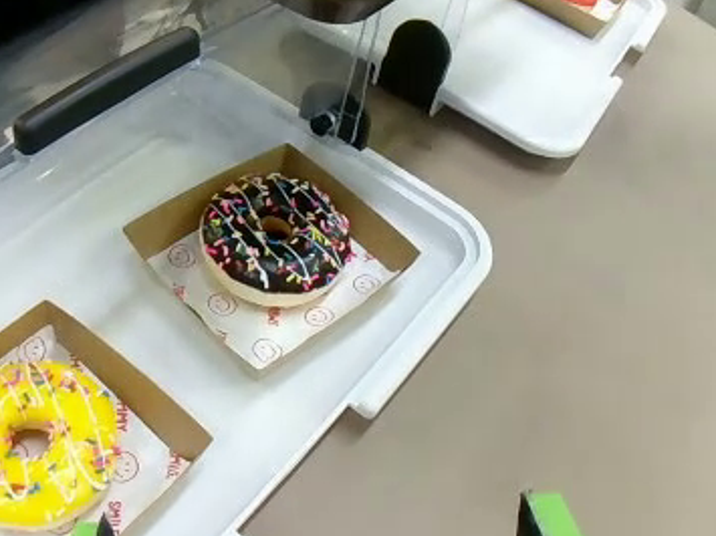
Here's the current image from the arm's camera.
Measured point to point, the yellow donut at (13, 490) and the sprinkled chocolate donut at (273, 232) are nine inches apart.
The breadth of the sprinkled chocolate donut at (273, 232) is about four inches.
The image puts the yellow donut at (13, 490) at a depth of thirteen inches.
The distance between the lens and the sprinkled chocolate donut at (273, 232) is eighteen inches.
